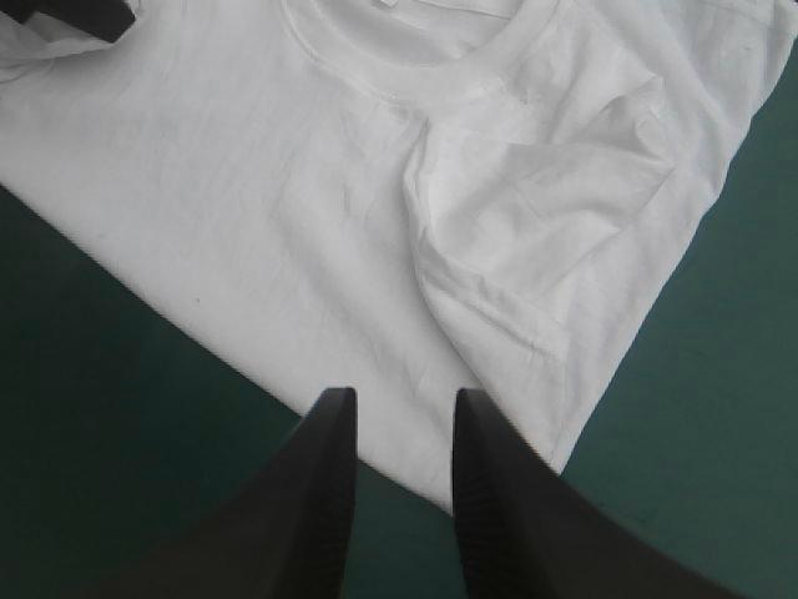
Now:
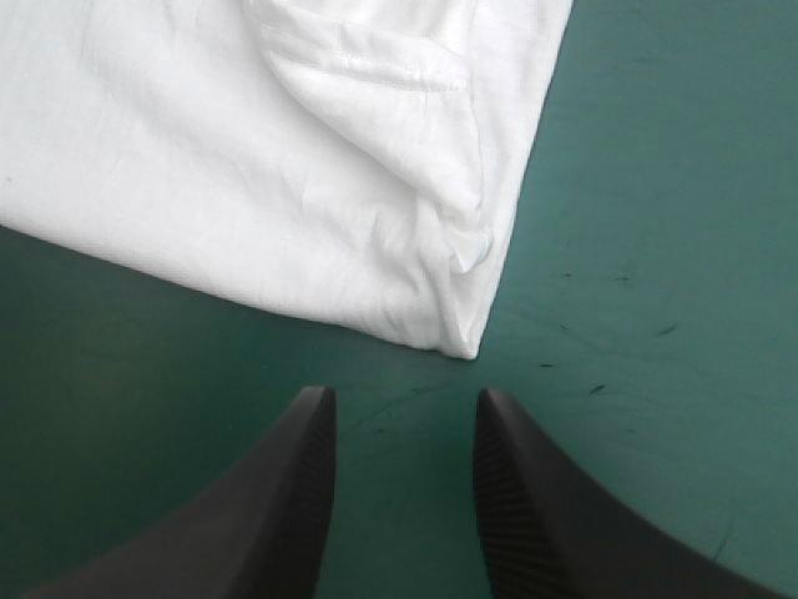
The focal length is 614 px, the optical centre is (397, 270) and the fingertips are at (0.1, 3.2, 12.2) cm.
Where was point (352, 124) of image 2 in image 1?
[471, 354]
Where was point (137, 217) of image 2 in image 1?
[290, 361]
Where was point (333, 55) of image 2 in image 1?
[469, 294]
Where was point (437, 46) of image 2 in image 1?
[549, 319]
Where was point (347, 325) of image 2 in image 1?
[430, 501]
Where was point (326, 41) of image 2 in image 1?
[466, 283]
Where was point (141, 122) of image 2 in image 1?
[307, 282]
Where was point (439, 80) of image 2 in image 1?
[545, 349]
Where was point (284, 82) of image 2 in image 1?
[426, 299]
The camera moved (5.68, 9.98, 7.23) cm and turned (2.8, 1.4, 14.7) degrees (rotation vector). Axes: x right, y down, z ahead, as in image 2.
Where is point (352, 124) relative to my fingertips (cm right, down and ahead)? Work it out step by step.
Match in image 1: (471, 354)
Lens distortion: small
Without the rotation = (471, 354) rotated by (-2.8, -1.4, -14.7) degrees = (479, 364)
Parallax in y = 364 - 124 = 240 px
Pixels from centre = 364 - 270 = 94 px
Depth = (focal length · move down - pixels from centre · move ahead) / parallax = (614 · 9.98 - 94 · 7.23) / 240 = (6127.72 - 679.62) / 240 = 5448.1 / 240 = 22.7 cm
Right of the camera = (x - centre x) · depth / focal length = (352 - 397) · 22.7 / 614 = -1.7 cm
Down from the camera = (y - centre y) · depth / focal length = (124 - 270) · 22.7 / 614 = -5.4 cm
Offset = (right, down, depth) - fingertips = (-1.7, -5.4, 22.7) - (0.1, 3.2, 12.2) = (-1.8, -8.6, 10.5) cm
Would closing now pinch that exact spot? no
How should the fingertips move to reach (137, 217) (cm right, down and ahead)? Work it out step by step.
Match in image 1: (290, 361)
Lens distortion: small
Without the rotation = (290, 361) rotated by (-2.8, -1.4, -14.7) degrees = (304, 419)
Parallax in y = 419 - 217 = 202 px
Pixels from centre = 419 - 270 = 149 px
Depth = (focal length · move down - pixels from centre · move ahead) / parallax = (614 · 9.98 - 149 · 7.23) / 202 = (6127.72 - 1077.27) / 202 = 5050.45 / 202 = 25.0 cm
Right of the camera = (x - centre x) · depth / focal length = (137 - 397) · 25.0 / 614 = -10.6 cm
Down from the camera = (y - centre y) · depth / focal length = (217 - 270) · 25.0 / 614 = -2.2 cm
Offset = (right, down, depth) - fingertips = (-10.6, -2.2, 25.0) - (0.1, 3.2, 12.2) = (-10.7, -5.4, 12.8) cm
Would closing now pinch that exact spot? no
